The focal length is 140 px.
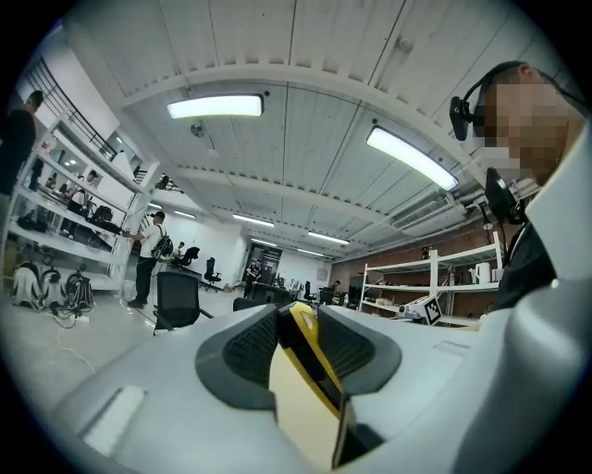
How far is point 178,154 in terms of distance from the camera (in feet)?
6.967

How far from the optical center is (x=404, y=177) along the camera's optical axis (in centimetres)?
163.6

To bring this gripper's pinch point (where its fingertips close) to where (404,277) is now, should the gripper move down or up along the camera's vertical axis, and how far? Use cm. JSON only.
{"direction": "down", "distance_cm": 91.5}

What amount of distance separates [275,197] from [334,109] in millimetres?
2261

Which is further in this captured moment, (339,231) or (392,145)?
(339,231)

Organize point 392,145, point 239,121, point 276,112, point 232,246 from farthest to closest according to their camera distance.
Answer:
point 232,246 > point 239,121 > point 276,112 > point 392,145

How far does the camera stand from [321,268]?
525.3 cm

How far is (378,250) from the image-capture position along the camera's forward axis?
12.835 feet

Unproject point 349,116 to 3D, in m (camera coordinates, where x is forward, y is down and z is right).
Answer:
(1.145, -1.249, 0.566)

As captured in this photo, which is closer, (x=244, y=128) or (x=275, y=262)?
(x=244, y=128)

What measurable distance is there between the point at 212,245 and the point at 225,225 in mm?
871

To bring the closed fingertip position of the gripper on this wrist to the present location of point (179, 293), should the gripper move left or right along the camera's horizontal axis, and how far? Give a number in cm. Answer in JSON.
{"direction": "left", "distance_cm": 112.0}

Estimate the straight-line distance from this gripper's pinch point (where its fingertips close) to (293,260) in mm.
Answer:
5131

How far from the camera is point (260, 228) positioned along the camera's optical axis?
186.64 inches

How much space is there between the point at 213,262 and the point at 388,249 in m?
5.737

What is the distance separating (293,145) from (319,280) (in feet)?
15.420

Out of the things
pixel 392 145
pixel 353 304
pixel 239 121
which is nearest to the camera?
pixel 392 145

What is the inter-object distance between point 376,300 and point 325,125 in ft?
11.196

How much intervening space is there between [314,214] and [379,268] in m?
2.049

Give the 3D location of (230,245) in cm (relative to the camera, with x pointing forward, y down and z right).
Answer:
(461.5, 37.4, -224.9)

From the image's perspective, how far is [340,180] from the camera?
2.135m

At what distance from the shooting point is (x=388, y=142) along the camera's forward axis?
3.186 feet

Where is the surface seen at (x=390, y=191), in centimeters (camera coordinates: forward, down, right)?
(200.4, -73.3, 159.3)

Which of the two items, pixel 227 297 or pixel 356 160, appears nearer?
pixel 356 160

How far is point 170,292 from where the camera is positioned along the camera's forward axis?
37.97 inches

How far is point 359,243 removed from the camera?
14.997ft

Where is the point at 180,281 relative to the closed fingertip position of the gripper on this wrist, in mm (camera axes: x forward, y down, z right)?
(997, 407, -1130)
